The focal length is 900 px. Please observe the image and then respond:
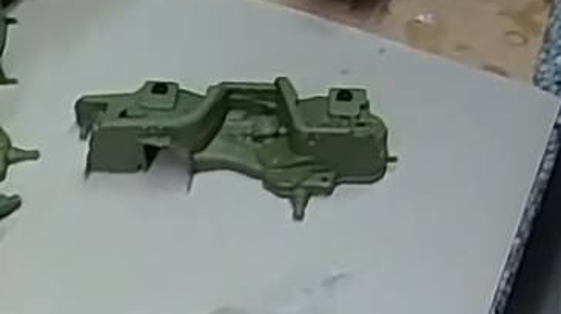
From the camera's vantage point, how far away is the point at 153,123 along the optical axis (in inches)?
20.26

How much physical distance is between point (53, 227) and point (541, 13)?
38.8cm

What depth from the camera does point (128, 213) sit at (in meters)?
0.529

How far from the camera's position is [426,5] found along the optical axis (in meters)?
0.658

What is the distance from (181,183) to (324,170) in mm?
87

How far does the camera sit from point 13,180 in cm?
53.9

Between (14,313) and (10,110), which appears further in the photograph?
(10,110)

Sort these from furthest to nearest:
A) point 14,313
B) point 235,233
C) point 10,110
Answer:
1. point 10,110
2. point 235,233
3. point 14,313

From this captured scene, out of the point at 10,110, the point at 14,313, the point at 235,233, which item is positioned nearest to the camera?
the point at 14,313

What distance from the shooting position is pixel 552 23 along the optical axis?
2.197ft

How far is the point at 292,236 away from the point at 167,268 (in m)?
0.074

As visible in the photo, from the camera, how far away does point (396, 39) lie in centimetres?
63.5

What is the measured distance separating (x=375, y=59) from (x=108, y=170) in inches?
8.05

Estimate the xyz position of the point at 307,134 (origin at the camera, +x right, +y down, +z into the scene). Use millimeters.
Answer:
(15, -13, 515)

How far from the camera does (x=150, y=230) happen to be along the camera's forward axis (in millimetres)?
524

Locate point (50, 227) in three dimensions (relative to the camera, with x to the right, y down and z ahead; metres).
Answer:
(-0.132, 0.040, 0.516)

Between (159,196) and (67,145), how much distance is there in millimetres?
72

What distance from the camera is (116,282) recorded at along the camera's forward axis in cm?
49.6

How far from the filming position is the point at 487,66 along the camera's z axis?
2.045ft

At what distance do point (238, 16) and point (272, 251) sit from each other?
20.0 centimetres

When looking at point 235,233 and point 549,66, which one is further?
point 549,66

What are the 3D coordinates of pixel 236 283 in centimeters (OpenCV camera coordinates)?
(-2.4, 7.0, 49.3)

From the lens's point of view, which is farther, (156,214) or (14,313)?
(156,214)
